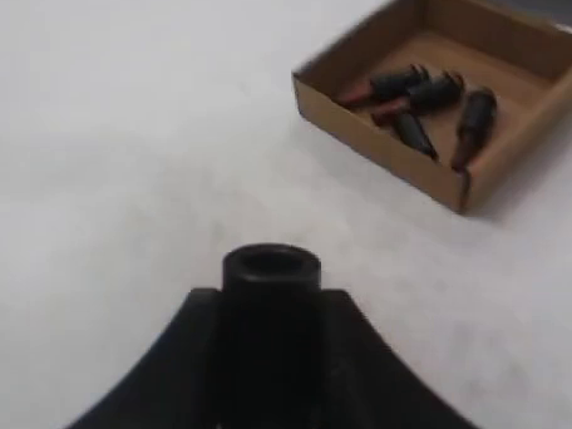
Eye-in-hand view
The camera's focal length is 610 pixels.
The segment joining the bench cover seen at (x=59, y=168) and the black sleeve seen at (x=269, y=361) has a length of 39 centimeters.
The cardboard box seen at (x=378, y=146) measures 16 centimeters across.
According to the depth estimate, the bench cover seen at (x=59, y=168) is 46 centimeters from the camera.
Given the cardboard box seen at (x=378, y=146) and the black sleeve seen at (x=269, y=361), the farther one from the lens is the cardboard box.
